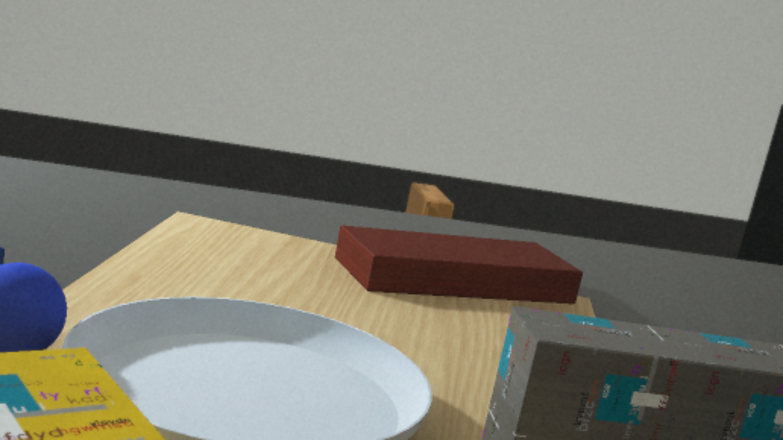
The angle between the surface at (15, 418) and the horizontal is 0 deg.
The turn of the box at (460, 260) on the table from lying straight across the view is 21 deg.
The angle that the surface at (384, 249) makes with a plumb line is 89 deg.
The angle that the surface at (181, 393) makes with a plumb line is 90 deg.
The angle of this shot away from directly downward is 77 deg.
